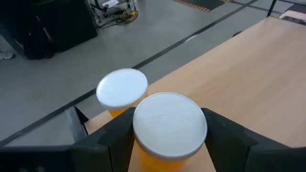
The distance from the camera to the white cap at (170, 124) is 9.1 centimeters.
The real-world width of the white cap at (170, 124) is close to 4.4 centimeters.
